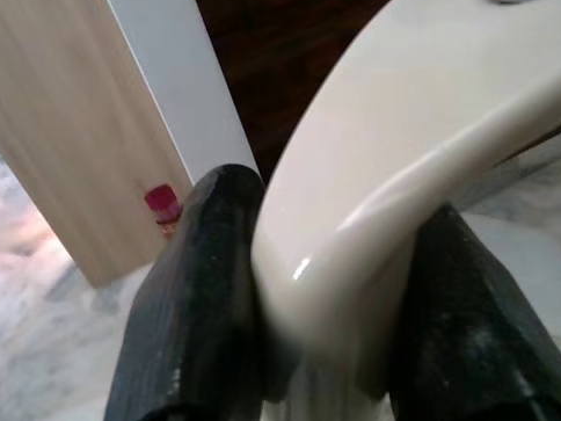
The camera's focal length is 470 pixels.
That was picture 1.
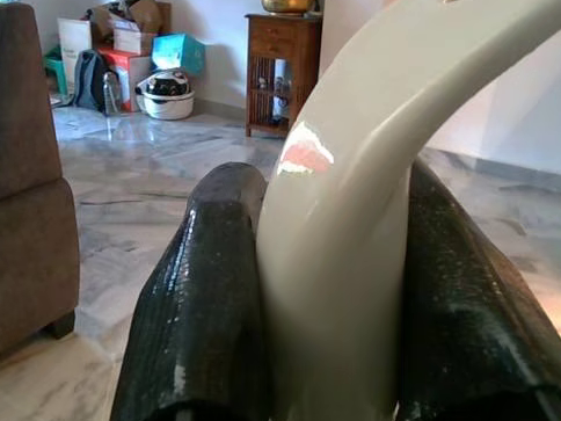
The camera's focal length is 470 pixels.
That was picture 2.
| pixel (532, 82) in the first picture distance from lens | 7.6 cm |
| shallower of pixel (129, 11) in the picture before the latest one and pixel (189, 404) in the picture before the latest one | pixel (189, 404) in the picture before the latest one |
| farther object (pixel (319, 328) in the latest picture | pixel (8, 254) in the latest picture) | pixel (8, 254) in the latest picture |
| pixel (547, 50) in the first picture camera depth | 7.7 cm |
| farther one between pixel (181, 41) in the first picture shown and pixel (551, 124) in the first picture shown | pixel (181, 41) in the first picture shown |
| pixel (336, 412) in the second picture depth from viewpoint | 6.9 cm |
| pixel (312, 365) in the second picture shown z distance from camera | 6.5 cm |
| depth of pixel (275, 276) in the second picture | 6.3 cm |
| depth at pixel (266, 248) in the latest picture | 6.5 cm |
